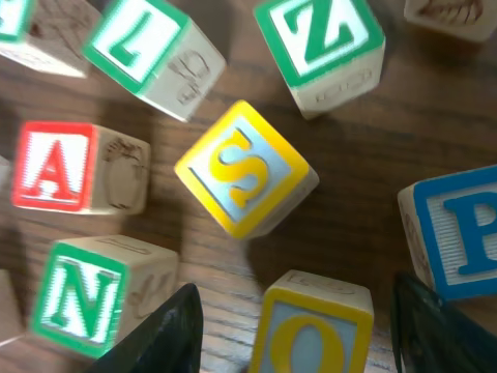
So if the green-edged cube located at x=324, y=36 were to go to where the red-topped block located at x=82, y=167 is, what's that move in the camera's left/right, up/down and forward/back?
Left 3.0 inches, then down 1.4 inches, then forward 0.5 inches.

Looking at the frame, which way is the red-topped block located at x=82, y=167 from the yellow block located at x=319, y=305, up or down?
Up.

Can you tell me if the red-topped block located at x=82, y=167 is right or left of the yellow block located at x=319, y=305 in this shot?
Left.

